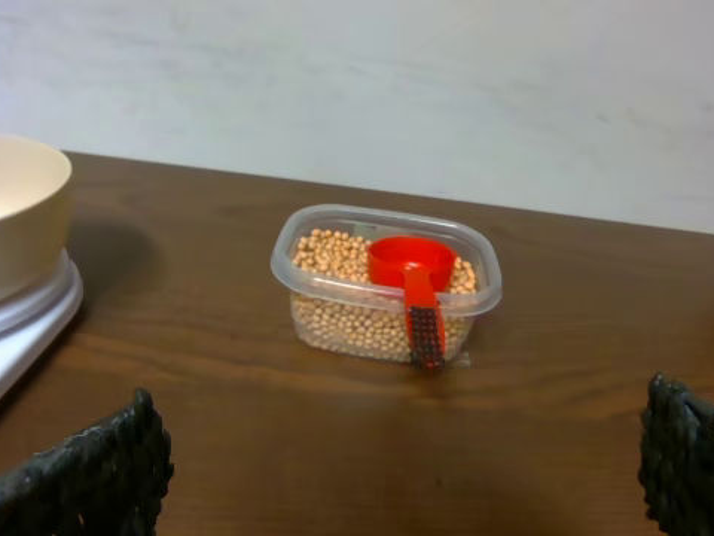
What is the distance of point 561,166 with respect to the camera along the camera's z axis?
0.589 metres

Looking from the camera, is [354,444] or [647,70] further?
[647,70]

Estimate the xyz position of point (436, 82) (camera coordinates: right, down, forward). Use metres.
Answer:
(0.092, -0.213, 0.546)

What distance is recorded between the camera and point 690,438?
71 millimetres

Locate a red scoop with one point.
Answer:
[412,268]

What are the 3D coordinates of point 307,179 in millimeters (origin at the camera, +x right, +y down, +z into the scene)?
(-61, -112, 615)

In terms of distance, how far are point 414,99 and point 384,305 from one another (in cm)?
33.9

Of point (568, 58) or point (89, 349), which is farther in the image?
point (568, 58)

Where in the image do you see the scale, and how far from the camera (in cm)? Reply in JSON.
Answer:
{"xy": [11, 331], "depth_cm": 30.9}

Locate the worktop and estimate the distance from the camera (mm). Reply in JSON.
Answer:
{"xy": [219, 432], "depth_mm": 290}

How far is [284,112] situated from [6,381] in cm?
39.4

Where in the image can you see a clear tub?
(283, 268)

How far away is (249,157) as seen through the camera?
0.603 m

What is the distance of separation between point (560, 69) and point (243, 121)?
0.373 metres

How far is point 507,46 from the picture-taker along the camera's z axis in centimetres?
52.4

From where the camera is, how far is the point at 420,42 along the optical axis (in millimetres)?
526

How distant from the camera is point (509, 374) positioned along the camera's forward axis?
1.152 feet

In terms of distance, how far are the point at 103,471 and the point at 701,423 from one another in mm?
96

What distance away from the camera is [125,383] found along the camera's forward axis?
31.5 cm

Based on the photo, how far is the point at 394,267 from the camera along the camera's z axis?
33.7cm
